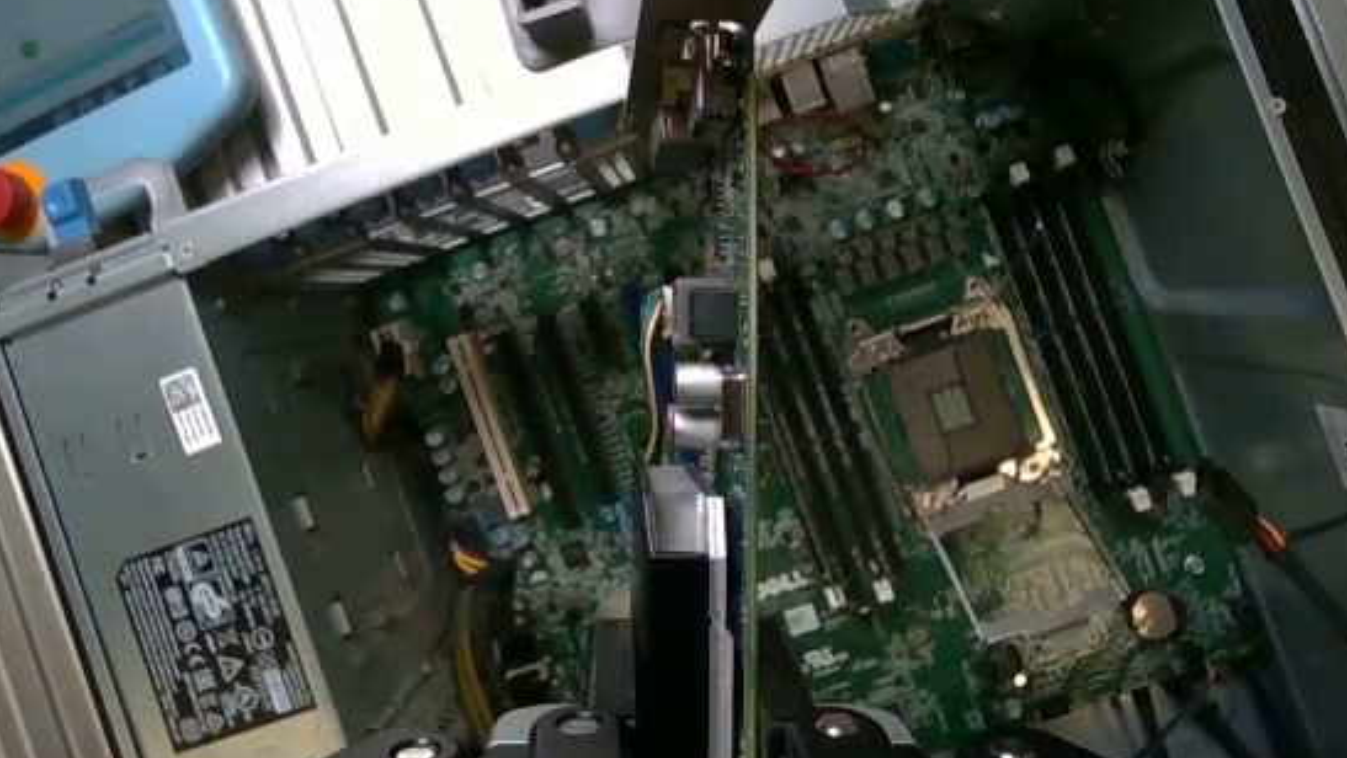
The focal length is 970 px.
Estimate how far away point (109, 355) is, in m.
0.309
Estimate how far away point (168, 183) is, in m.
0.338
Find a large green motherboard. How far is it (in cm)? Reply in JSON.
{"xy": [996, 552], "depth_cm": 42.4}
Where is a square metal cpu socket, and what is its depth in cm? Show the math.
Pixel: (946, 392)
Edges: (933, 350), (980, 472)
Apparent span = √((980 - 933)² + (472 - 350)²) = 131 px
Physical span ≈ 5.7 cm
Depth = focal length × physical span / apparent span = 970 × 5.7 / 131 = 42.2 cm
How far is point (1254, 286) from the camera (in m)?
0.319
